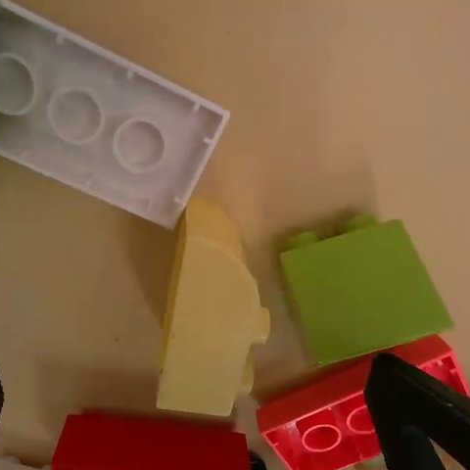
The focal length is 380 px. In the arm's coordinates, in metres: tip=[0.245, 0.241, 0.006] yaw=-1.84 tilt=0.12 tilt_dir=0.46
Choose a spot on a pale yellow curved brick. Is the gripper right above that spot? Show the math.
Pale yellow curved brick: pixel (206, 318)
Spot straight below the gripper: (185, 377)
Gap right in the picture ≈ 0.005 m
Gap up in the picture ≈ 0.018 m
Picture right, in the arm's axes = (cos(yaw), sin(yaw)) = (cos(-1.84), sin(-1.84)) = (-0.266, -0.964)
Picture up, in the arm's axes = (-sin(yaw), cos(yaw)) = (0.964, -0.266)
Move = gap right * picture right + gap up * picture up = 0.005 * (-0.266, -0.964) + 0.018 * (0.964, -0.266) = (0.016, -0.010) m
Target = tip + move = (0.245, 0.241) + (0.016, -0.010) = (0.261, 0.231) m
Length of the move = sqrt(0.016^2 + (-0.010)^2) = 0.019 m
Lined up (within 0.02 m)? 0.019 < 0.02, so yes
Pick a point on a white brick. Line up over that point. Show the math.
White brick: pixel (92, 114)
Spot straight below the gripper: (185, 377)
Gap right in the picture ≈ -0.022 m
Gap up in the picture ≈ 0.062 m
Picture right, in the arm's axes = (cos(yaw), sin(yaw)) = (cos(-1.84), sin(-1.84)) = (-0.266, -0.964)
Picture up, in the arm's axes = (-sin(yaw), cos(yaw)) = (0.964, -0.266)
Move = gap right * picture right + gap up * picture up = -0.022 * (-0.266, -0.964) + 0.062 * (0.964, -0.266) = (0.066, 0.005) m
Target = tip + move = (0.245, 0.241) + (0.066, 0.005) = (0.311, 0.246) m
Length of the move = sqrt(0.066^2 + 0.005^2) = 0.066 m
Lined up before the move (within 0.02 m)? 0.066 >= 0.02, so no
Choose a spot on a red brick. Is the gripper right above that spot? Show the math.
Red brick: pixel (150, 443)
Spot straight below the gripper: (185, 377)
Gap right in the picture ≈ -0.014 m
Gap up in the picture ≈ -0.047 m
Picture right, in the arm's axes = (cos(yaw), sin(yaw)) = (cos(-1.84), sin(-1.84)) = (-0.266, -0.964)
Picture up, in the arm's axes = (-sin(yaw), cos(yaw)) = (0.964, -0.266)
Move = gap right * picture right + gap up * picture up = -0.014 * (-0.266, -0.964) + (-0.047) * (0.964, -0.266) = (-0.042, 0.026) m
Target = tip + move = (0.245, 0.241) + (-0.042, 0.026) = (0.203, 0.267) m
Length of the move = sqrt((-0.042)^2 + 0.026^2) = 0.049 m
Lined up (within 0.02 m)? 0.049 >= 0.02, so no
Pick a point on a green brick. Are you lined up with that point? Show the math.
Green brick: pixel (364, 288)
Spot straight below the gripper: (185, 377)
Gap right in the picture ≈ 0.044 m
Gap up in the picture ≈ 0.020 m
Picture right, in the arm's axes = (cos(yaw), sin(yaw)) = (cos(-1.84), sin(-1.84)) = (-0.266, -0.964)
Picture up, in the arm's axes = (-sin(yaw), cos(yaw)) = (0.964, -0.266)
Move = gap right * picture right + gap up * picture up = 0.044 * (-0.266, -0.964) + 0.020 * (0.964, -0.266) = (0.008, -0.048) m
Target = tip + move = (0.245, 0.241) + (0.008, -0.048) = (0.253, 0.193) m
Length of the move = sqrt(0.008^2 + (-0.048)^2) = 0.049 m
Lined up (within 0.02 m)? 0.049 >= 0.02, so no
